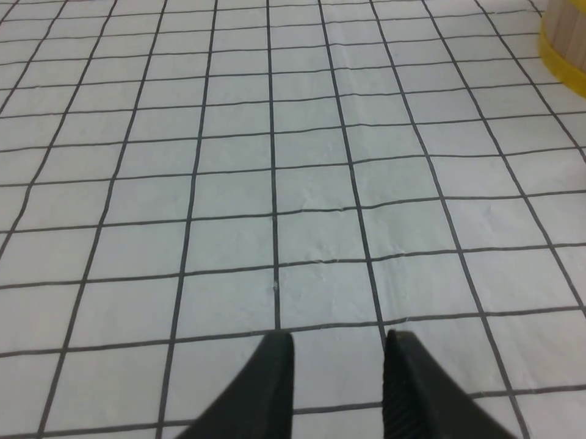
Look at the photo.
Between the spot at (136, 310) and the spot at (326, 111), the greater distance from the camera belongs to the spot at (326, 111).
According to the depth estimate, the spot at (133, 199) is 35.4 cm from the camera.
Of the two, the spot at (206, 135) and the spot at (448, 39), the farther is the spot at (448, 39).
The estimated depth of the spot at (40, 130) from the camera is 41.6 cm.
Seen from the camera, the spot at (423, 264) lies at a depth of 30.2 cm.
